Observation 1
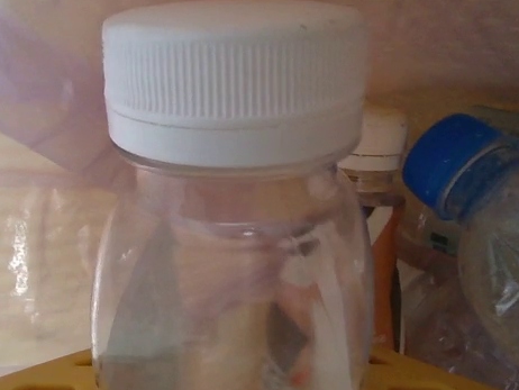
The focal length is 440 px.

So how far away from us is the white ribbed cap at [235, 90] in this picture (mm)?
56

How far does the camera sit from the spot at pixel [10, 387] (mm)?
68

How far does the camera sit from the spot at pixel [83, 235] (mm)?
122

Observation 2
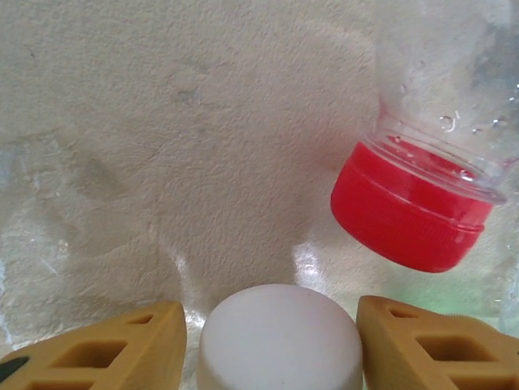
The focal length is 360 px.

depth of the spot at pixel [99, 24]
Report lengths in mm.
73

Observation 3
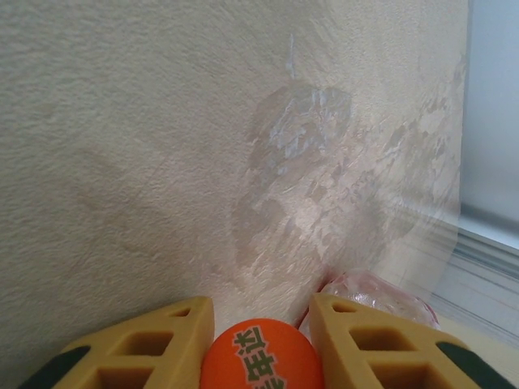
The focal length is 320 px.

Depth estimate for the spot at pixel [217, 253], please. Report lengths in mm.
96

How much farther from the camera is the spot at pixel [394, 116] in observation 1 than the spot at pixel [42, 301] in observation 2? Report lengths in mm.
52

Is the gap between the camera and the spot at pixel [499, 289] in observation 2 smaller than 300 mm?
Yes

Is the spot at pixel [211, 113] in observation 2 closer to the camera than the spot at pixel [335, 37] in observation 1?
No

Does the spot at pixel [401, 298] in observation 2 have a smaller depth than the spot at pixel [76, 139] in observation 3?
No

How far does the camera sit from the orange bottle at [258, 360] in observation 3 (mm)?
76

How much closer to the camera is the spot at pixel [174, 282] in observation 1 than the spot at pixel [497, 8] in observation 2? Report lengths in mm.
30

